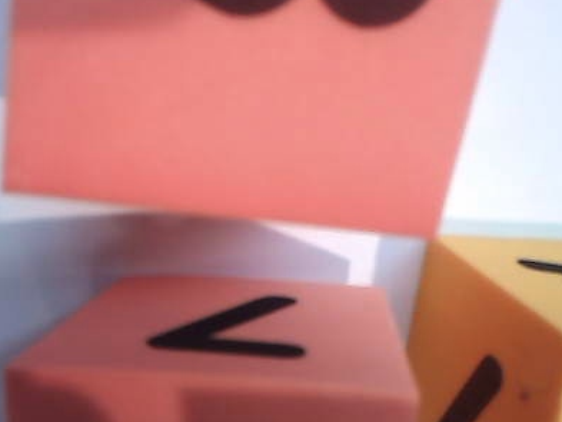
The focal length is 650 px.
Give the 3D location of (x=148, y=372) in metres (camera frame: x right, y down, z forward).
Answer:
(-0.016, 0.020, 0.079)

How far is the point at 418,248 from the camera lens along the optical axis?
13.8cm

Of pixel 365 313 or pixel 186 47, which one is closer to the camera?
pixel 186 47

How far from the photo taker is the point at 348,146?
74mm

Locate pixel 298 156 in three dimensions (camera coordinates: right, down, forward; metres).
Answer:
(0.002, -0.006, 0.073)

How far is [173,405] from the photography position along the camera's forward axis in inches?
3.10

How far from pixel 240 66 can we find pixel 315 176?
1.5 centimetres

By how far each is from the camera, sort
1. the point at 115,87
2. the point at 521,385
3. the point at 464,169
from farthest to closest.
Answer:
the point at 464,169, the point at 521,385, the point at 115,87

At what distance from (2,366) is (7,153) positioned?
0.074 m

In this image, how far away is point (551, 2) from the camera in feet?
0.423

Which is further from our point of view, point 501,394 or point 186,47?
point 501,394

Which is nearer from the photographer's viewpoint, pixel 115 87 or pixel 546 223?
pixel 115 87

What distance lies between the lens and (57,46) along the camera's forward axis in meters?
0.064

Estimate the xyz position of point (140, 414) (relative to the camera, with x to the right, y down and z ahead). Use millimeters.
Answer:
(-17, 25, 79)

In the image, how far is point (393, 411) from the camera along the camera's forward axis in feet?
0.259

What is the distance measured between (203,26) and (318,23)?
0.040ft

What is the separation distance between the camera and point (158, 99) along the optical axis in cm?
6.8

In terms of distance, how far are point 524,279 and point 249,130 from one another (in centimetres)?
6.8

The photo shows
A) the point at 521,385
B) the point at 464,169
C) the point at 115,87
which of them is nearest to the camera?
the point at 115,87

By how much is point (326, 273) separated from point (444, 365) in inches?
1.17

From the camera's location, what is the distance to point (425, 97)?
75mm

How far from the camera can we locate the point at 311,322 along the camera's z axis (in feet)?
0.343
